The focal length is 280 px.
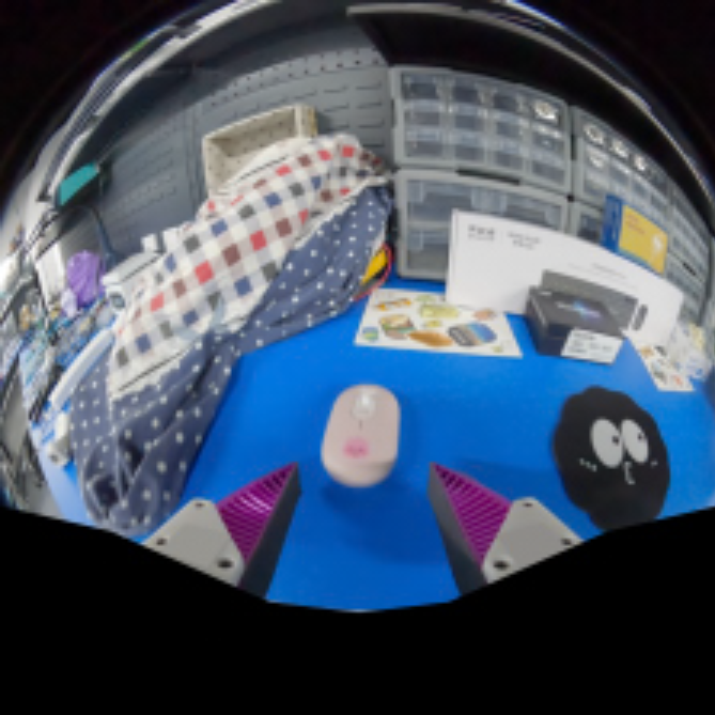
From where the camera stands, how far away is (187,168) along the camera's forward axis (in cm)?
54.3

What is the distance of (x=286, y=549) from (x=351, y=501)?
0.064 metres

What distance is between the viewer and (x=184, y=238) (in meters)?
0.254

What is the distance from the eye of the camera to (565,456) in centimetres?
19.6

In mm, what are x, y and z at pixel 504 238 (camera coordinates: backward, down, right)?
(-318, -161, 200)

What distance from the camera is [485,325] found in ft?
1.191

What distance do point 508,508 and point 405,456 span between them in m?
0.139

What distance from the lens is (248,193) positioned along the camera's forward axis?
0.285 meters

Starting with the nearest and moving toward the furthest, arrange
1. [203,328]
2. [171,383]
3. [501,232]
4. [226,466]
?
1. [226,466]
2. [171,383]
3. [203,328]
4. [501,232]

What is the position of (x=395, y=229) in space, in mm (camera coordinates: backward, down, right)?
(-425, -211, 63)

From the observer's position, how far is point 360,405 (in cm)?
24.0

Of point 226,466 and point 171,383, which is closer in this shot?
point 226,466

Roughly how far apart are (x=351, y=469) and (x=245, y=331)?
0.731 ft

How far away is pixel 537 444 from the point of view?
0.709 feet

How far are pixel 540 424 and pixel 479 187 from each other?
33.8cm

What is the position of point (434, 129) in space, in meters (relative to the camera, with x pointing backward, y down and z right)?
(-0.294, -0.333, 0.112)

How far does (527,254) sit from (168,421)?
48.2 centimetres

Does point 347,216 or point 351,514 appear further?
point 347,216

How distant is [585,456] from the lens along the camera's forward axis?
0.622 ft

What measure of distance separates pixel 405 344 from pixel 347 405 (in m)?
0.130

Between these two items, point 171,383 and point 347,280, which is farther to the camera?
point 347,280

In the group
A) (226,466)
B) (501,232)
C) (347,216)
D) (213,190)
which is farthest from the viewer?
(213,190)

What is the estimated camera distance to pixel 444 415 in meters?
0.256
